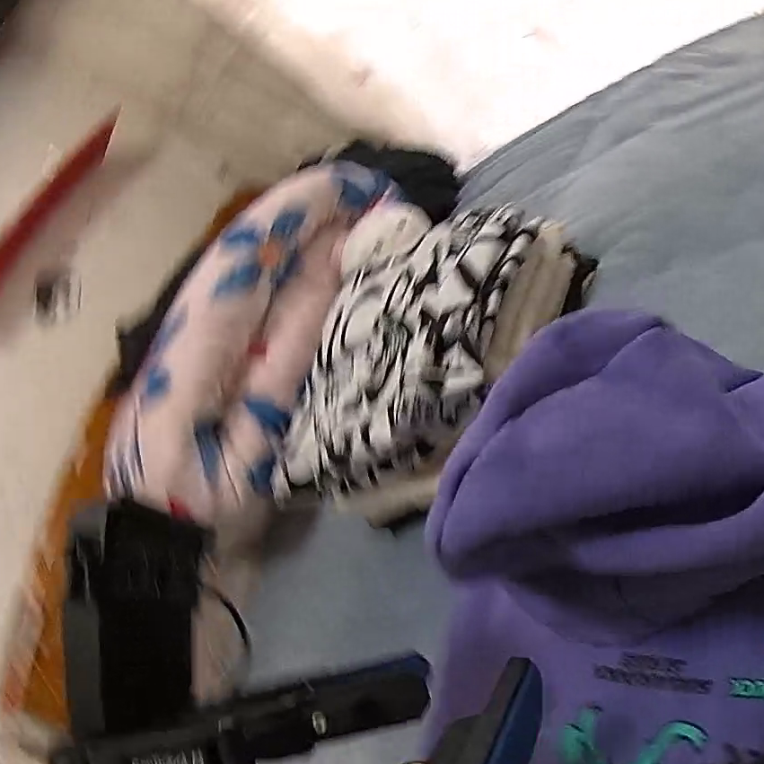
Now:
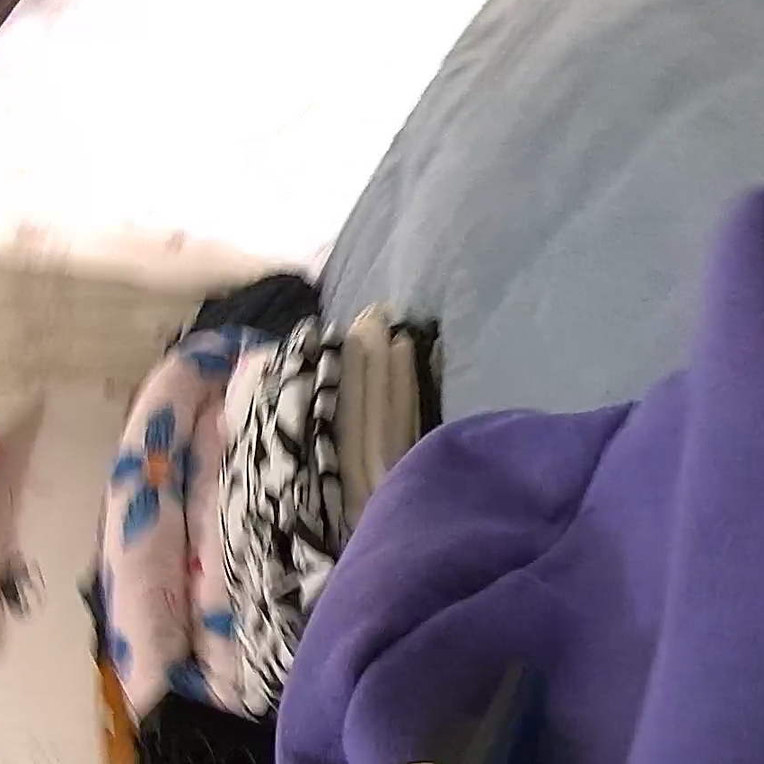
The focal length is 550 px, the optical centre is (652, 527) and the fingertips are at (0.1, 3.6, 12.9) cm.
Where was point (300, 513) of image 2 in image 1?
[467, 332]
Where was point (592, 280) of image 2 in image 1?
[750, 288]
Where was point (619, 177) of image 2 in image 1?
out of view
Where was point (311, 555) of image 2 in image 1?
[466, 362]
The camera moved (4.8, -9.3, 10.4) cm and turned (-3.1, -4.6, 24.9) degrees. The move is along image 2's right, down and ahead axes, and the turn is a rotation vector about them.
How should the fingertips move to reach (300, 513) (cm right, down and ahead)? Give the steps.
Same point in image 1: (467, 332)
Lens distortion: too large to triangulate
Depth ≈ 28.1 cm
Right of the camera ≈ -21.1 cm
Down from the camera ≈ -0.8 cm
Offset = (right, down, depth) − fingertips = (-21.1, -0.8, 28.1) − (0.1, 3.6, 12.9) = (-21.2, -4.4, 15.2) cm
Between the fingers? no
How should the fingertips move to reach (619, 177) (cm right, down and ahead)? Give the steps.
Same point in image 1: out of view, so can't triangulate
Depth ≈ 25.4 cm
Right of the camera ≈ -1.8 cm
Down from the camera ≈ -19.0 cm
Offset = (right, down, depth) − fingertips = (-1.8, -19.0, 25.4) − (0.1, 3.6, 12.9) = (-1.9, -22.6, 12.5) cm
Between the fingers? no
